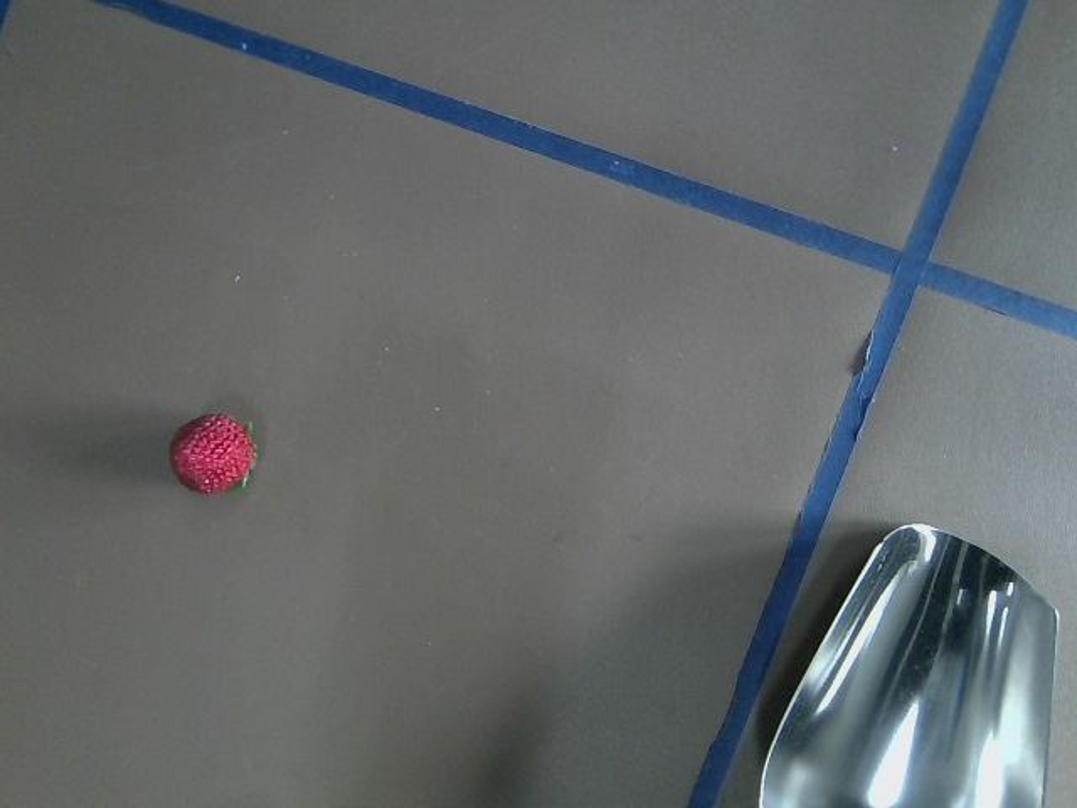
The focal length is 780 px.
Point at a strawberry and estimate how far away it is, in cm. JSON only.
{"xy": [211, 445], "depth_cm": 30.4}
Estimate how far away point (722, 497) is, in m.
0.31
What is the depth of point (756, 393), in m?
0.31
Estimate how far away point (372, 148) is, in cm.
32.1
